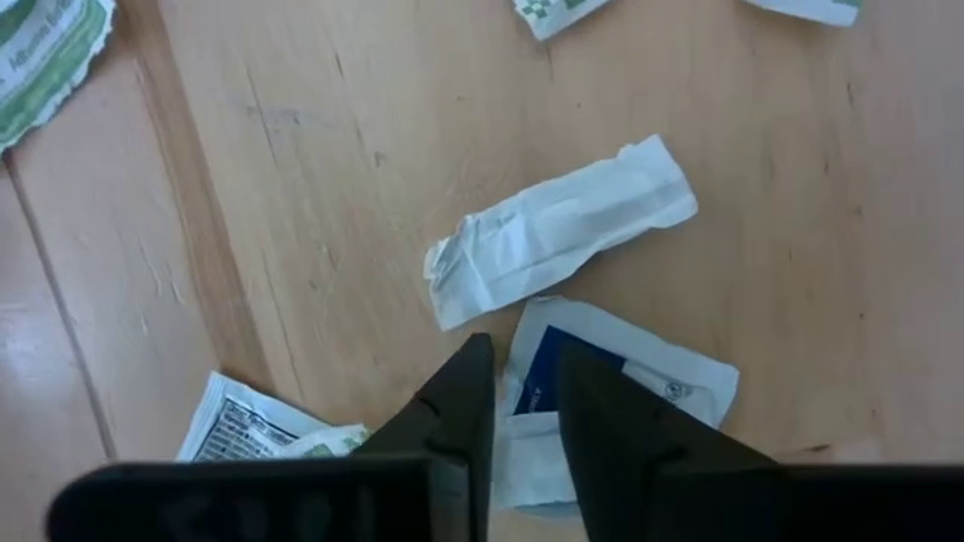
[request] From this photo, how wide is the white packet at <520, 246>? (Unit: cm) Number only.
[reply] 2.0
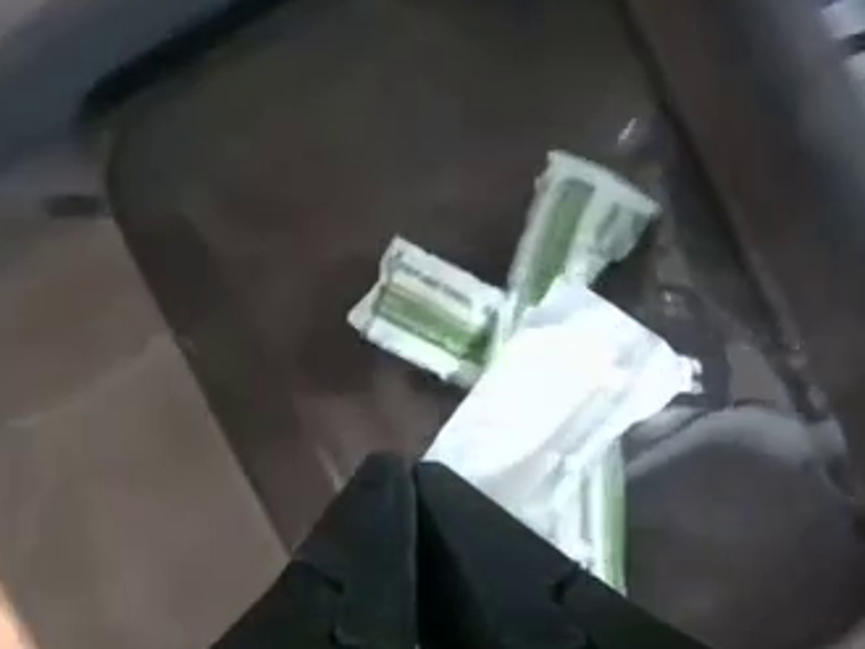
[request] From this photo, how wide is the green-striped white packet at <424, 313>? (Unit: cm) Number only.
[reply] 2.7
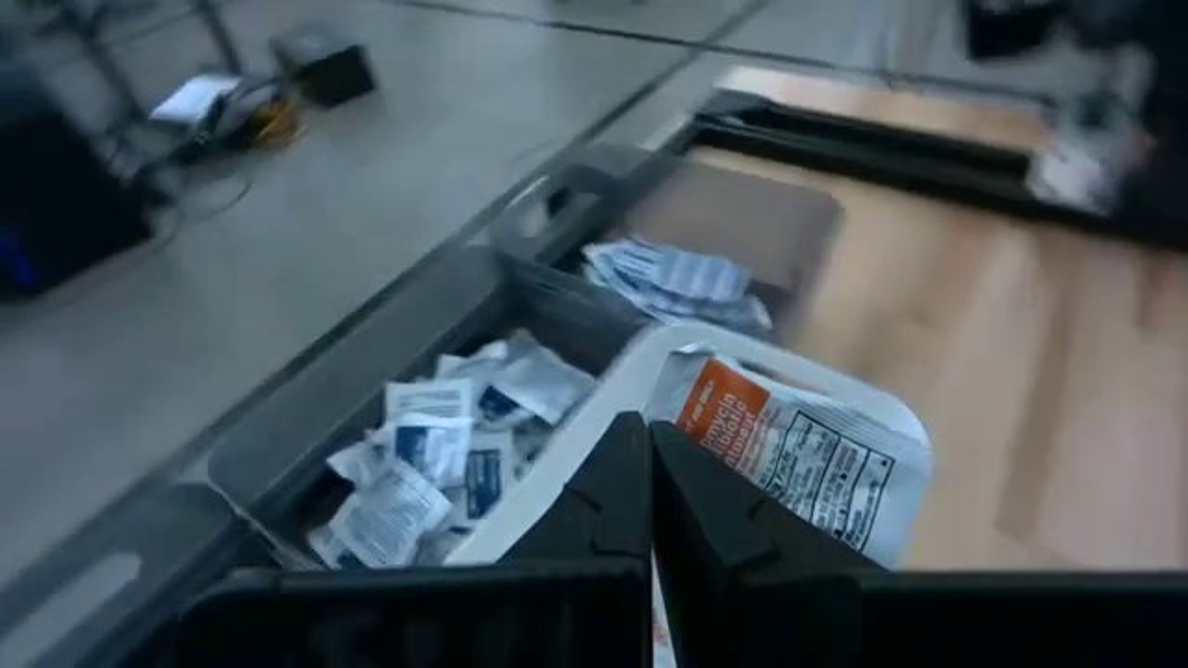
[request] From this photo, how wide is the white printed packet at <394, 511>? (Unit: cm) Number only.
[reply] 5.1
